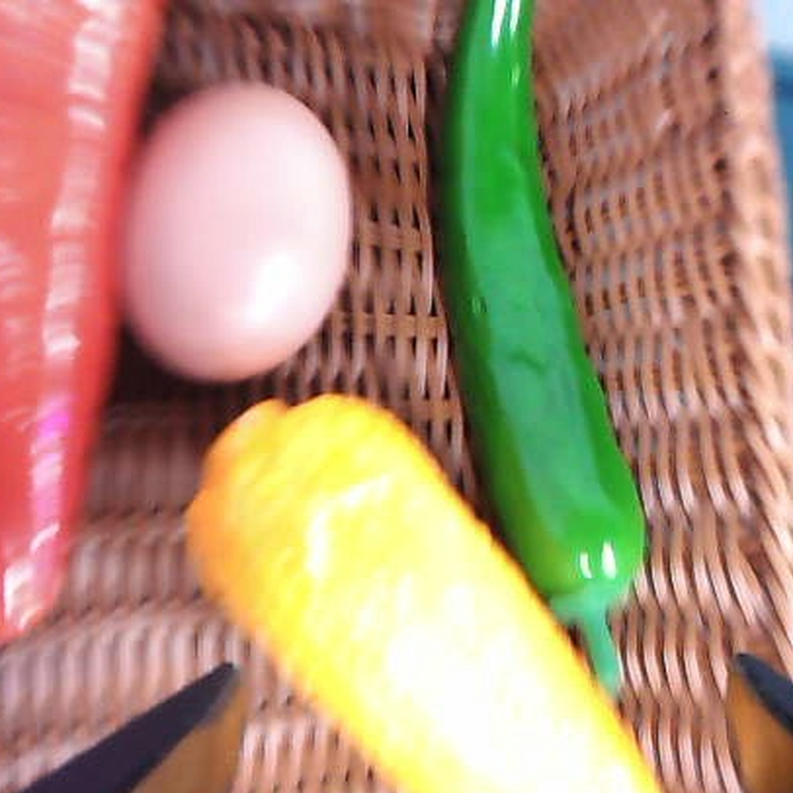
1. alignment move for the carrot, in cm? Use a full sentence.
You point straight at the carrot after moving 8.1 cm to the left and 4.5 cm up.
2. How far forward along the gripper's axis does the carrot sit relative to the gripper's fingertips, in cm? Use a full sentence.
In the gripper's forward direction, the gap from the tips to the carrot measures 4.9 cm.
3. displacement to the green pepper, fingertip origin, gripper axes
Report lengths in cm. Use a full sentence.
I can touch the green pepper with my fingertips by moving 0.9 cm to the right, 2.3 cm up and 8.3 cm forward.
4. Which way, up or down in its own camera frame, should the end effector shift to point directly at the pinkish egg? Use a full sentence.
In image space, the end effector points at the pinkish egg after moving up.
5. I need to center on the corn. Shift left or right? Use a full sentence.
Relative to the end effector, the corn falls on the left.
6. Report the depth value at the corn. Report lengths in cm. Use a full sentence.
The picture puts the corn at a depth of 16.1 cm.
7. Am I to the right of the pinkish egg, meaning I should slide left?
yes
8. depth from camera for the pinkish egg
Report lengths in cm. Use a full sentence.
The pinkish egg lies at roughly 16.2 cm from the camera.
